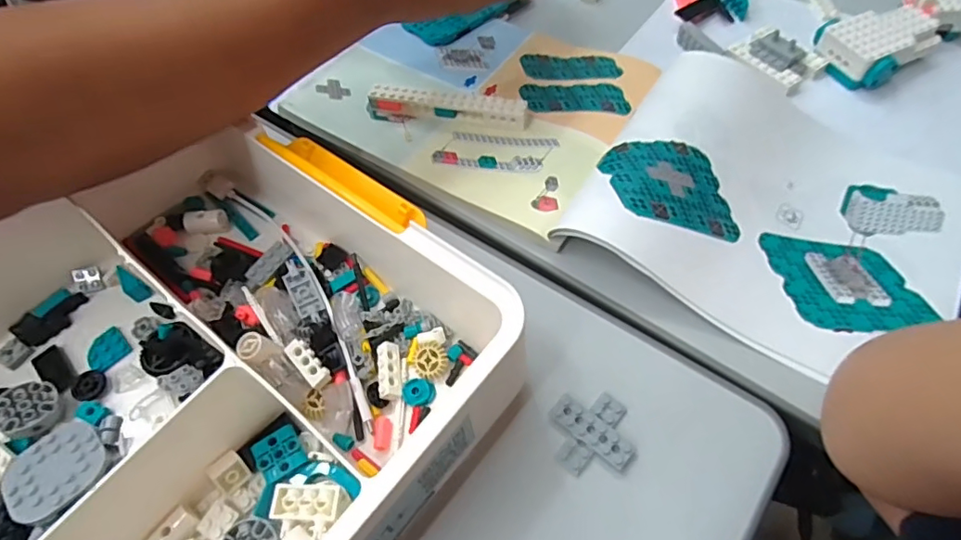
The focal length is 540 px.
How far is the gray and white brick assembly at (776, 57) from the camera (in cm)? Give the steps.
Endpoints: (727, 49), (826, 64)
Physical size ≈ 8.1 cm
Size in the image = √((826 − 727)² + (64 − 49)²) = 100 px
Distance from the camera = focal length × physical size ÷ size in the image = 540 × 8.1 ÷ 100 = 43.7 cm
